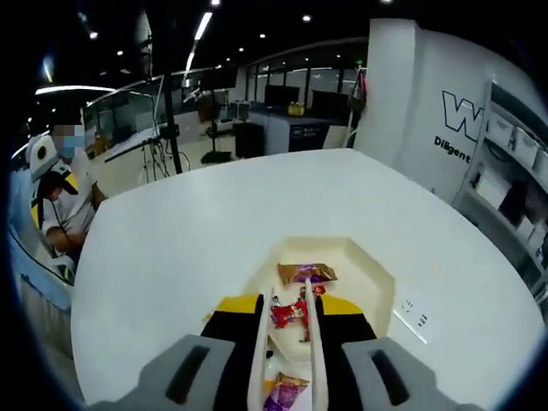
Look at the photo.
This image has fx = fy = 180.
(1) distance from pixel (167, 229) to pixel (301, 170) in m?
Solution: 0.44 meters.
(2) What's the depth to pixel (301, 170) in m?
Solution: 0.59 meters.
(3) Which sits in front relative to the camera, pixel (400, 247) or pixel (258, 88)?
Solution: Pixel (400, 247).
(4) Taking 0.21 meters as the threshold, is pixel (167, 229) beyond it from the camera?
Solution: Yes.
